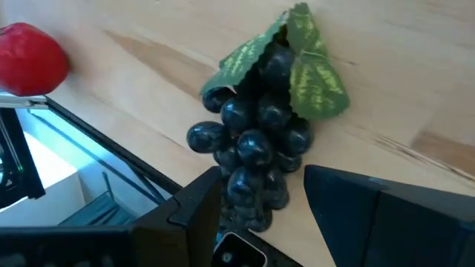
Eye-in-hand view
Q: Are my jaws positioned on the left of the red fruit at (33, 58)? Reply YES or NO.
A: NO
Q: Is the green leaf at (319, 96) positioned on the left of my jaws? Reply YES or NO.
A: NO
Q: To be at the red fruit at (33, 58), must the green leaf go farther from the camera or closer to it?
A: farther
